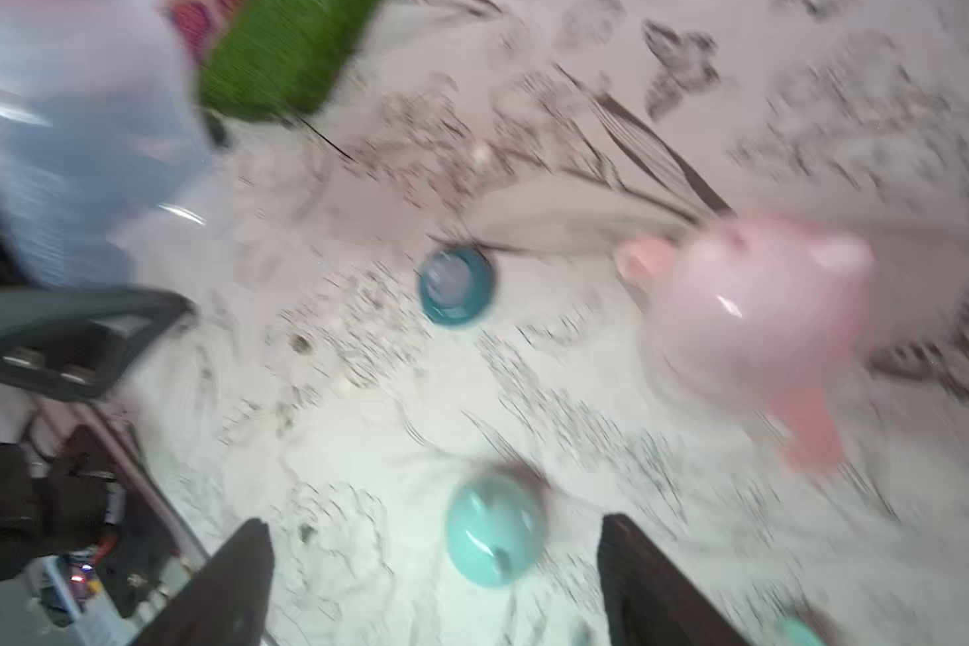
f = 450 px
the pink eared dome cap at (752, 321) alignment move from the gripper's centerline (mm)	right: 108 / up: 11
forward reach from the fingertips to the pink eared dome cap at (752, 321) (mm)	71
